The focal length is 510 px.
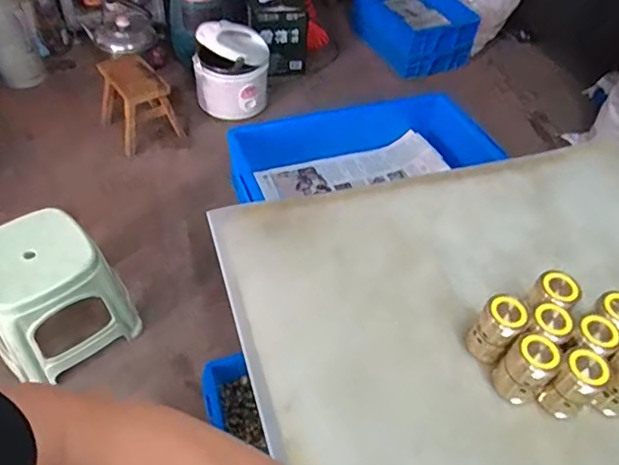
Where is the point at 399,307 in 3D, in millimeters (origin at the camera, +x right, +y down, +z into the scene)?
(91, 76, 517)

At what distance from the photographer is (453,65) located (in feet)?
7.414

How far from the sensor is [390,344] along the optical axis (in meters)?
0.488

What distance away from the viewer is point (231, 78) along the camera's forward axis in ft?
6.119

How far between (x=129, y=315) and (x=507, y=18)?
221.7 cm

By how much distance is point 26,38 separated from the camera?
6.794 ft

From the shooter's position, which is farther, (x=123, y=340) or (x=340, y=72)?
(x=340, y=72)

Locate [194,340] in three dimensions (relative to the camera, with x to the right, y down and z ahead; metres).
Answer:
(-0.301, 0.281, 1.332)

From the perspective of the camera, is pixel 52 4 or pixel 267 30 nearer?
pixel 267 30

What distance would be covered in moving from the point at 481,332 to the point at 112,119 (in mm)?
1866

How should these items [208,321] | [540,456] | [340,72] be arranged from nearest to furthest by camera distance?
1. [540,456]
2. [208,321]
3. [340,72]

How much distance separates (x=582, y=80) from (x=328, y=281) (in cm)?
235.3

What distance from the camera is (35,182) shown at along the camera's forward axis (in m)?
1.749

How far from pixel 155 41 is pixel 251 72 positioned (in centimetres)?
61.3

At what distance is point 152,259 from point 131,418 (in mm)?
1271

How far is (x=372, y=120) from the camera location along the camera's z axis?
1102 millimetres

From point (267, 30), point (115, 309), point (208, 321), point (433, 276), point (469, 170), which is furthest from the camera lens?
point (267, 30)

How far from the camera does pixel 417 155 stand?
1.095 m

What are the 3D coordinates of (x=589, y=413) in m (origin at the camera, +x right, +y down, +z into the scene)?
(0.253, 0.163, 0.461)

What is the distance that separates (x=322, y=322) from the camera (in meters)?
0.500

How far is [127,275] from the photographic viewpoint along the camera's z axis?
1463 millimetres

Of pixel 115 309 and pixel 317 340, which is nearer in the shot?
pixel 317 340

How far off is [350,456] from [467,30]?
219.6 centimetres
